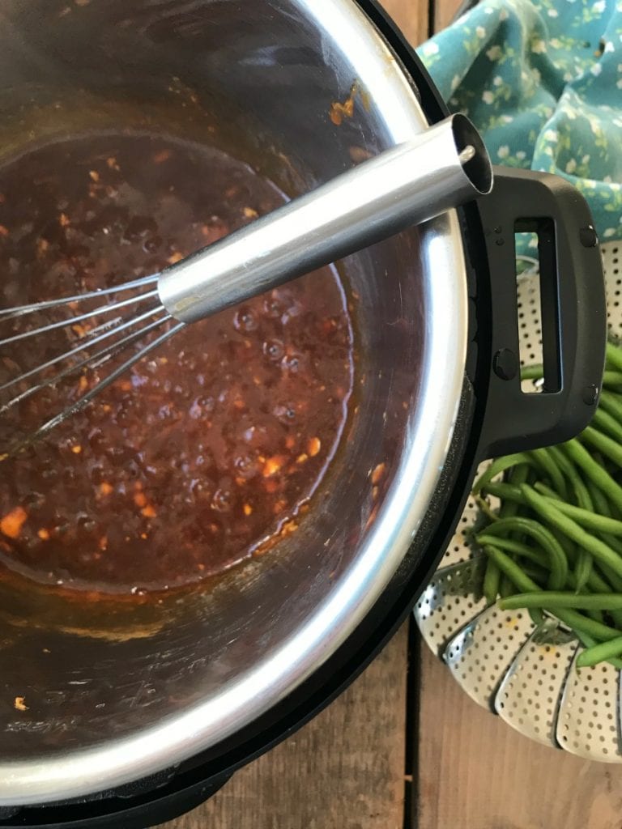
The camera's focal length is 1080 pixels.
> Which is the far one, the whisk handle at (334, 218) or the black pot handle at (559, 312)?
black pot handle
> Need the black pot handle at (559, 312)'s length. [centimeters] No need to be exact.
8
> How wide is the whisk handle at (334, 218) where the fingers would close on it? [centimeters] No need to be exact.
2
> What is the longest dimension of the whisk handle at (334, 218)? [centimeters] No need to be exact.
9
